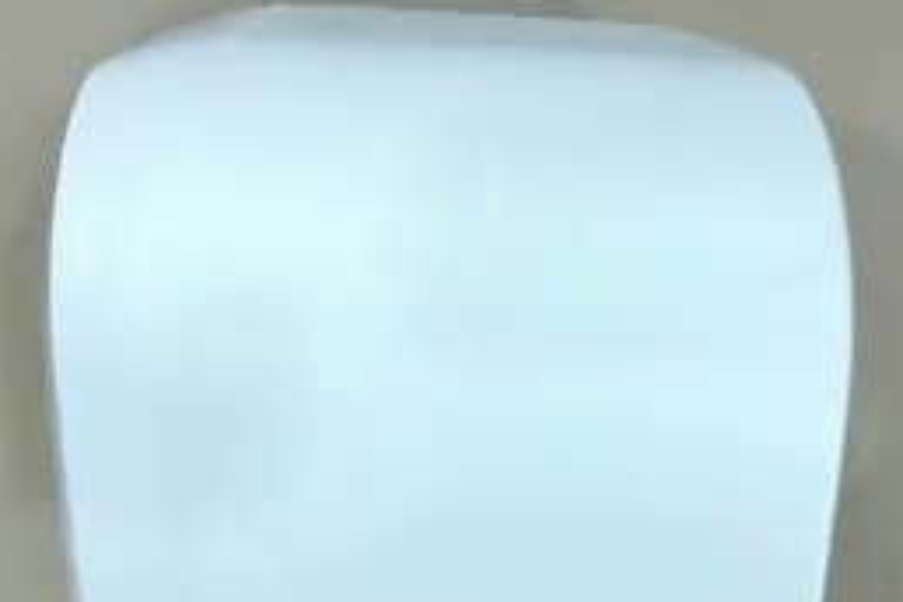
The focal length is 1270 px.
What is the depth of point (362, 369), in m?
0.078
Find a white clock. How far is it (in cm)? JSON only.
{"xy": [442, 407], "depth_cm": 7.9}
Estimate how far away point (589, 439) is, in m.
0.081
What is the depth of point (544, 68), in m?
0.085
